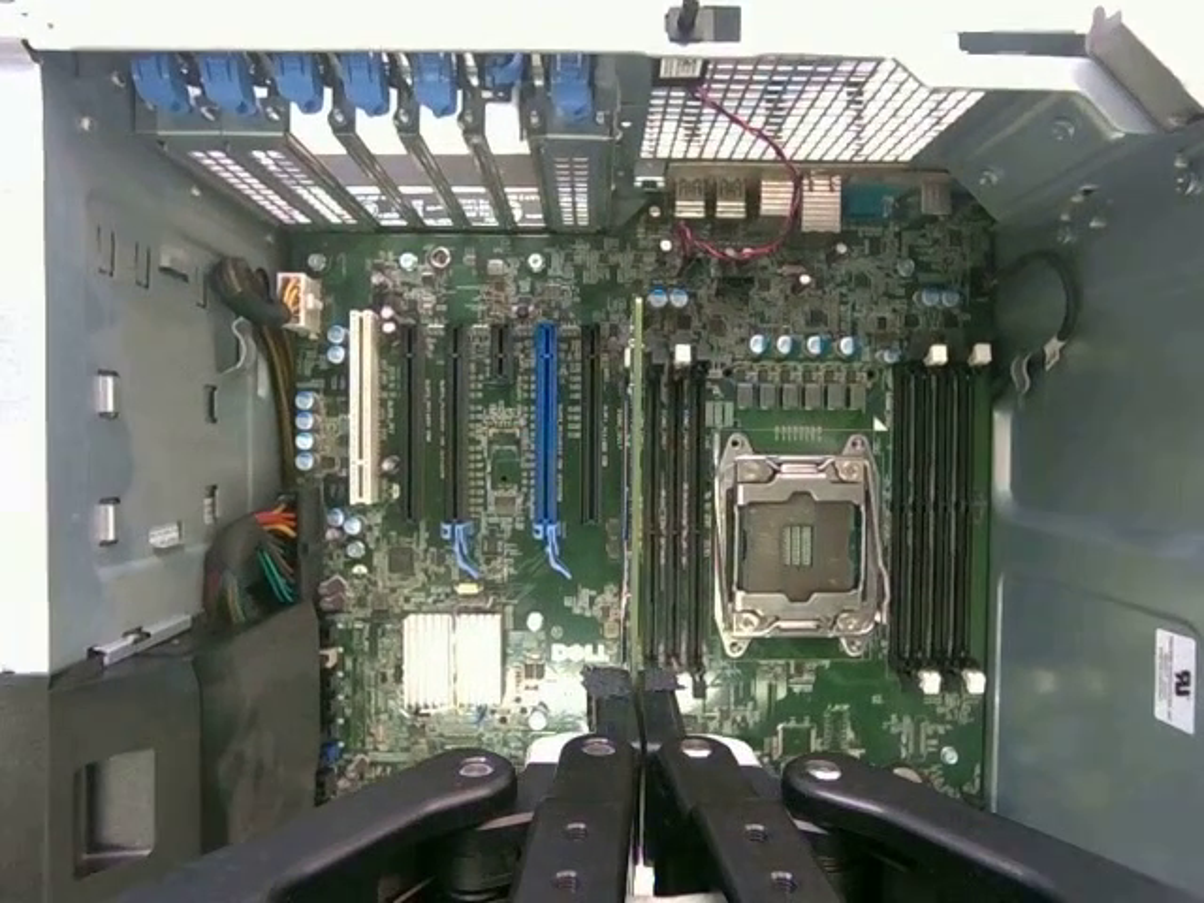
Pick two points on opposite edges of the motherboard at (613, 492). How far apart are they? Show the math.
Physical size ≈ 30.6 cm
Edge pixels: (321, 492), (985, 493)
Apparent size = √((985 - 321)² + (493 - 492)²) = 664 px
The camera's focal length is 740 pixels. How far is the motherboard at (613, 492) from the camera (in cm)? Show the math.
Depth = focal length · physical size / apparent size = 740 · 30.6 / 664 = 34.1 cm
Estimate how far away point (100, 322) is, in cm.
21.7
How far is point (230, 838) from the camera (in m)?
0.24
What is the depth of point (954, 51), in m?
0.20
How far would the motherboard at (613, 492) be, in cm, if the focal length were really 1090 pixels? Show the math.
Depth = focal length · physical size / apparent size = 1090 · 30.6 / 664 = 50.2 cm
